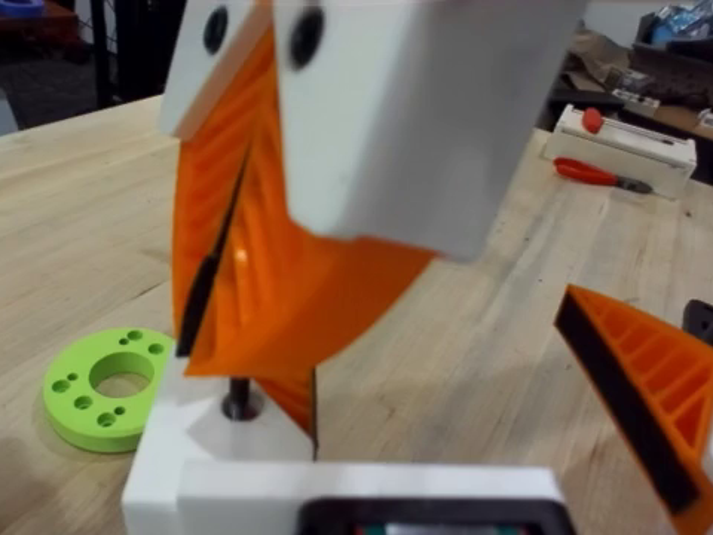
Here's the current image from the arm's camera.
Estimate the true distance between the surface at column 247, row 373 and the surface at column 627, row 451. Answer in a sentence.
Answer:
distance from the surface at column 247, row 373 to the surface at column 627, row 451 is roughly 36.4 cm
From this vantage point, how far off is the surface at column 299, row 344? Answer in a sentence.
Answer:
The surface at column 299, row 344 sits 8.2 cm from the camera.
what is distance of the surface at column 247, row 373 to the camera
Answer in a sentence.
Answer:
The surface at column 247, row 373 has a depth from the camera of 8.8 cm.
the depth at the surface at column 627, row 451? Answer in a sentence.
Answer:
The surface at column 627, row 451 sits 37.5 cm from the camera.
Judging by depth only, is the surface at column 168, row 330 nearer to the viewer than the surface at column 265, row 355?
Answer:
no
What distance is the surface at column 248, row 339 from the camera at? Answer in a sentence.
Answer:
From the viewpoint of this photo, the surface at column 248, row 339 is 8.3 cm away.
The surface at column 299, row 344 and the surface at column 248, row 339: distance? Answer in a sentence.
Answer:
The distance from the surface at column 299, row 344 to the surface at column 248, row 339 is 0.8 cm.
